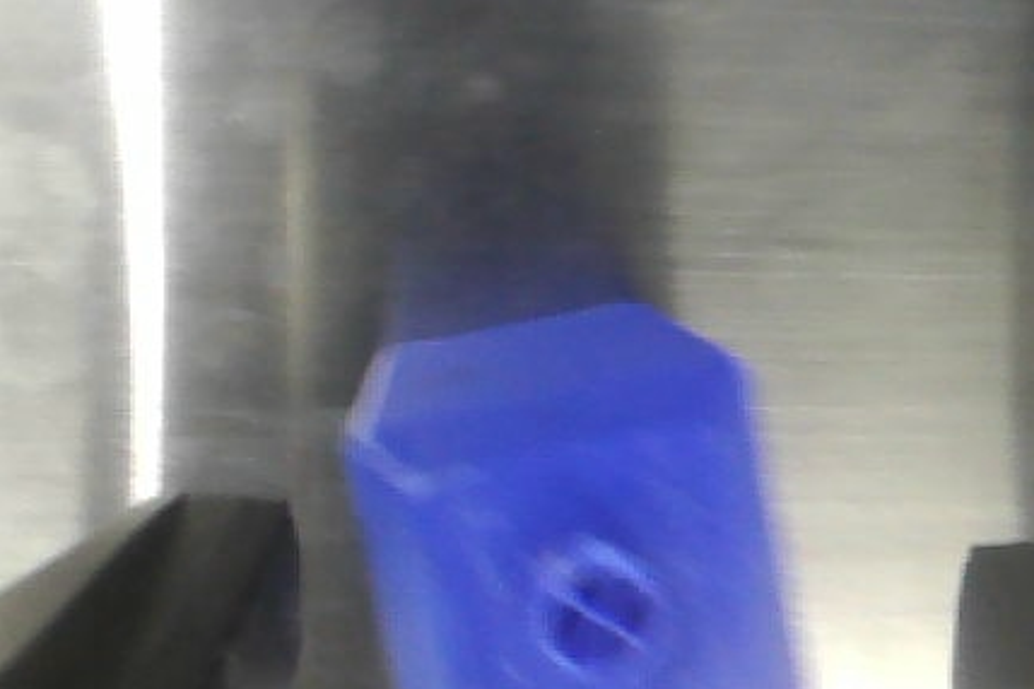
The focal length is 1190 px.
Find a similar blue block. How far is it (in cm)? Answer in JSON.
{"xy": [553, 475], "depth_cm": 11.7}
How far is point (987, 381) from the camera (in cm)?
19.9
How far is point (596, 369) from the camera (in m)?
0.134
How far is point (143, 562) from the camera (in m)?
0.097
